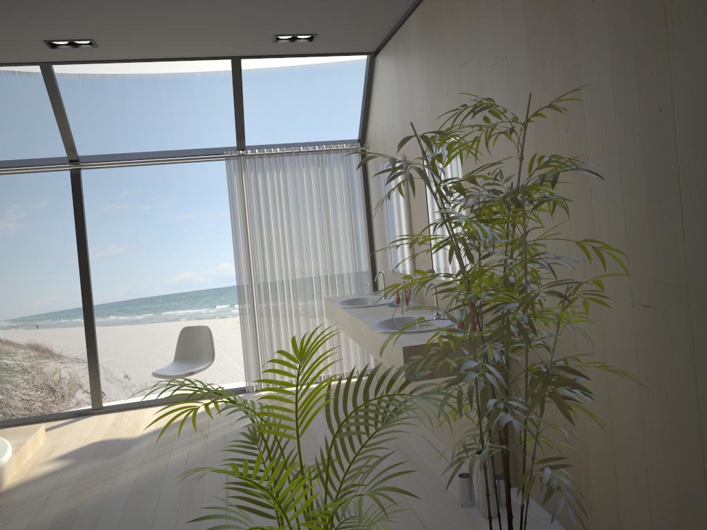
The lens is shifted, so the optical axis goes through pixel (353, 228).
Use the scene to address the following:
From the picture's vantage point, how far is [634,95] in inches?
77.0

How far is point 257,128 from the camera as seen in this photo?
15462 millimetres

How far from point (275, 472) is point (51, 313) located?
14247 mm

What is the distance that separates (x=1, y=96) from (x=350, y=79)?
26.4 feet

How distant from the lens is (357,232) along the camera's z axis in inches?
214

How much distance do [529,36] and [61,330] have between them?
1416cm

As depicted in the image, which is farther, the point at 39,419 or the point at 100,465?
the point at 39,419

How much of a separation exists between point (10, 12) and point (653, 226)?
3.50m

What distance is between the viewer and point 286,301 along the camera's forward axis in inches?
210

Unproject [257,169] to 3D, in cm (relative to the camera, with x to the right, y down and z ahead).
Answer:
(-82, -51, 526)

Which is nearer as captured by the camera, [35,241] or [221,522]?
[221,522]

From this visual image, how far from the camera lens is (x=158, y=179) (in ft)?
49.4

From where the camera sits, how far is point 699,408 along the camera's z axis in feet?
5.91

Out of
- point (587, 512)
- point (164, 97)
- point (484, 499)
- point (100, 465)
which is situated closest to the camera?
point (587, 512)

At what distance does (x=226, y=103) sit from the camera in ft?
50.5

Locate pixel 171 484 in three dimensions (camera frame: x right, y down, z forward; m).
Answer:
(-1.04, 1.46, 3.49)

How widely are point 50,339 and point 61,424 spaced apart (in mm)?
10259

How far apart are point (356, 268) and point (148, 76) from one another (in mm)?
11564

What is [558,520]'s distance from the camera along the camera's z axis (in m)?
2.68

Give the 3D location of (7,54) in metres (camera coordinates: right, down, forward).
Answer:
(-2.37, -1.19, 4.19)

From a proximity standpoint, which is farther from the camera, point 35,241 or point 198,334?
point 35,241

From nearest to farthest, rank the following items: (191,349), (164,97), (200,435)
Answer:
(200,435) < (191,349) < (164,97)

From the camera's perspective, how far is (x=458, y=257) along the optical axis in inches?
68.8
